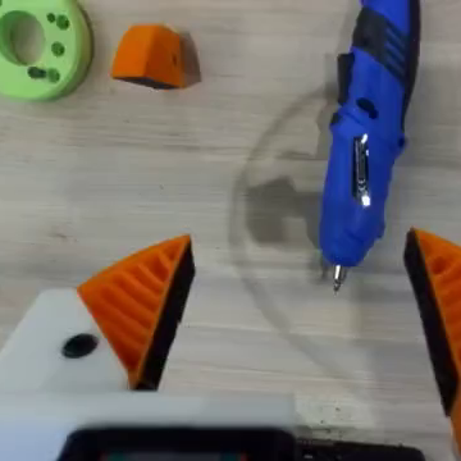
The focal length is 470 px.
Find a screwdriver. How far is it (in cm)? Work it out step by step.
Pixel: (368, 128)
Edge pixels: (330, 138), (402, 148)
Size in the image = √((402 − 330)² + (148 − 138)²) = 73 px
Real size ≈ 5.1 cm
Distance from the camera = focal length × real size / size in the image = 470 × 5.1 / 73 = 32.8 cm
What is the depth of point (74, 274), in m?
0.40
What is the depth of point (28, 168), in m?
0.38
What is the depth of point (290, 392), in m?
0.41
